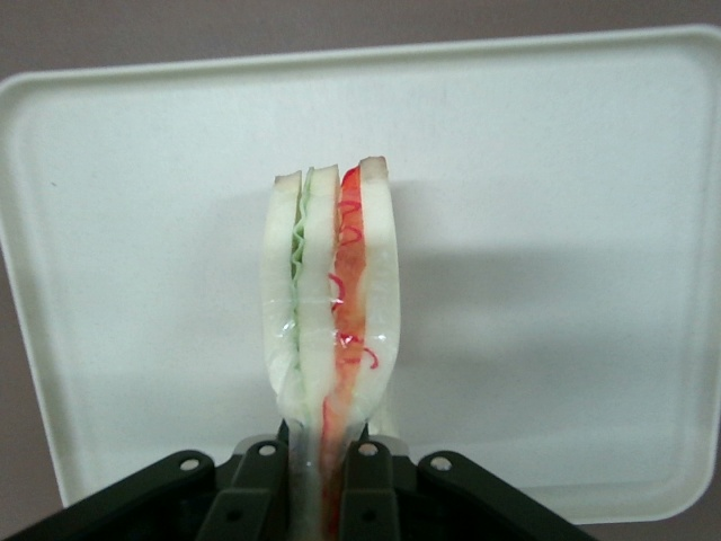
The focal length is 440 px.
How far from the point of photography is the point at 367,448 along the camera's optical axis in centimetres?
11.8

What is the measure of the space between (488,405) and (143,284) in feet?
0.678

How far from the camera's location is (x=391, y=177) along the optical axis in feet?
0.750

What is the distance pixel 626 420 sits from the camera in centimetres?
25.6

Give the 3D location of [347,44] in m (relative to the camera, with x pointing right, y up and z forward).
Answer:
(-0.008, 0.116, 0.217)

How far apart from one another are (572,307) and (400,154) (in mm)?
127

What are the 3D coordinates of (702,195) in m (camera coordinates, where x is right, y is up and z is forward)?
(0.179, 0.043, 0.230)

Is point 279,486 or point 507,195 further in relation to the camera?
point 507,195

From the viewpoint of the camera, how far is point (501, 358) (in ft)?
0.811

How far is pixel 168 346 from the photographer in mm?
248

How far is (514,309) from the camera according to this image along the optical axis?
9.52 inches

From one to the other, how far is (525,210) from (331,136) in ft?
0.357

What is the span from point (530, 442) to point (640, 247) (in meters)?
0.127

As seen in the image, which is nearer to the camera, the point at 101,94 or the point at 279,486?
the point at 279,486

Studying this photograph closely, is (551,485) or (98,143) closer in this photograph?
(98,143)

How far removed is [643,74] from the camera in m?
0.218

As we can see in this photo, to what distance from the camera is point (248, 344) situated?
24.7 centimetres

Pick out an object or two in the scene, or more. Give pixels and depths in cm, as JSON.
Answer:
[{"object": "sandwich", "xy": [332, 338], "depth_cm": 13.6}]
